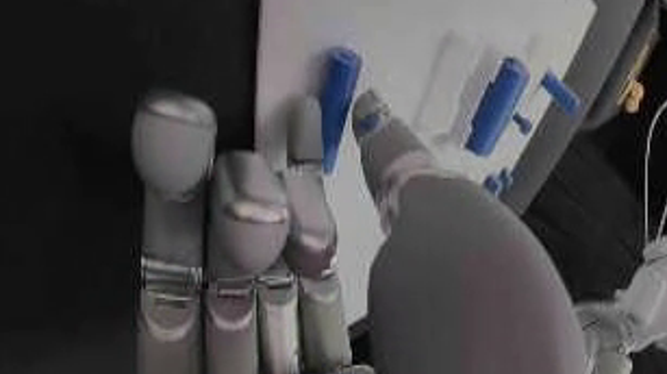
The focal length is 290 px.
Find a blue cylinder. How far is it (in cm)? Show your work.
Position in the image: (498, 103)
Edges: (476, 154), (516, 62)
Size in the image = sqrt((516 - 476)^2 + (154 - 62)^2) = 100 px
Real size ≈ 5.9 cm
Distance = focal length * real size / size in the image = 290 * 5.9 / 100 = 17.1 cm
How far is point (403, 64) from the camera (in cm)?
14.3
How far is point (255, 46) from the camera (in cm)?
10.3
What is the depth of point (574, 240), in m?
1.378
